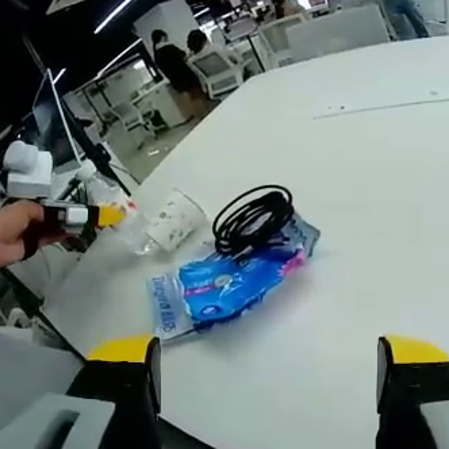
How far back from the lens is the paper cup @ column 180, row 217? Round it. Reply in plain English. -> Close to 15 inches.
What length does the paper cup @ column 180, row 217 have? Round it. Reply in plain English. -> About 3 inches, I think.
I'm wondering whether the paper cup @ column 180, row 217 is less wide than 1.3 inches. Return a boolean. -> false
